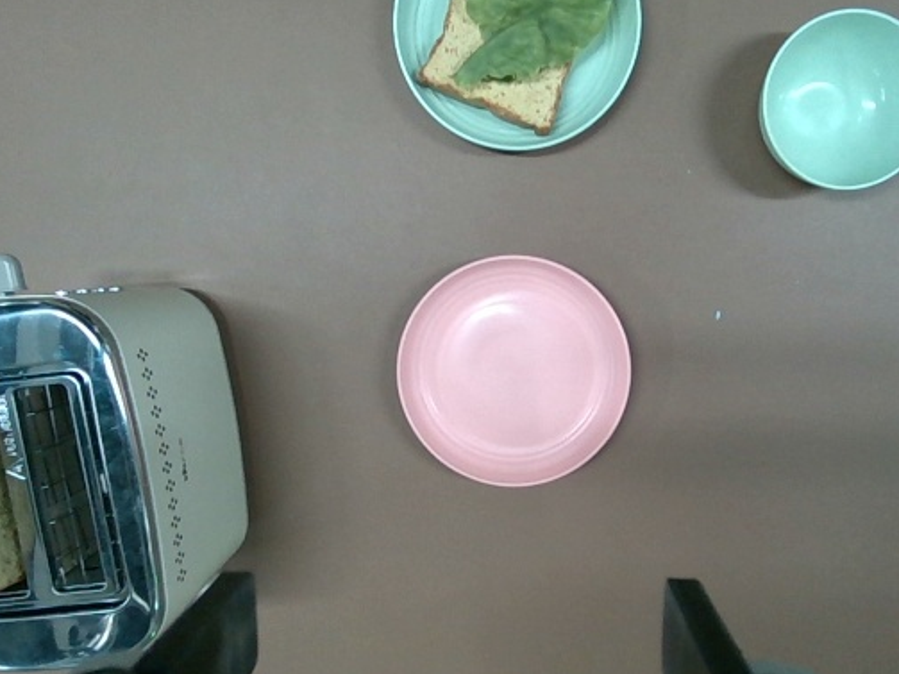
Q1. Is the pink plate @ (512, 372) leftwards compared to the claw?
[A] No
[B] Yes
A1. [A] No

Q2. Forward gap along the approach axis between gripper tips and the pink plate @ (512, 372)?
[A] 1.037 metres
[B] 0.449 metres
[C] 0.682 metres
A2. [B] 0.449 metres

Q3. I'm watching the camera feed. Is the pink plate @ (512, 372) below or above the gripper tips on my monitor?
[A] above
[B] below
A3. [A] above

